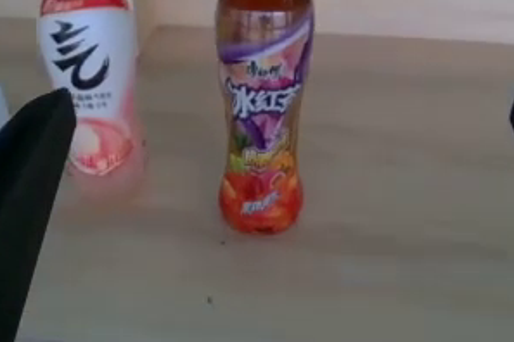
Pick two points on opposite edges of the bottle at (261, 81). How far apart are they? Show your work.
Real size ≈ 4.2 cm
Edge pixels: (220, 81), (303, 81)
Size in pixels = 303 − 220 = 83 px
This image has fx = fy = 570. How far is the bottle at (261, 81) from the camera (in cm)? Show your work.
Depth = focal length × real size / size in pixels = 570 × 4.2 / 83 = 28.8 cm
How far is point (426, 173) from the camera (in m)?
0.45
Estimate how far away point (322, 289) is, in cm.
35.2
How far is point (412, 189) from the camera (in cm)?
43.0
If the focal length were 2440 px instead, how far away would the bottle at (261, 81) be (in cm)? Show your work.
Depth = focal length × real size / size in pixels = 2440 × 4.2 / 83 = 123.5 cm
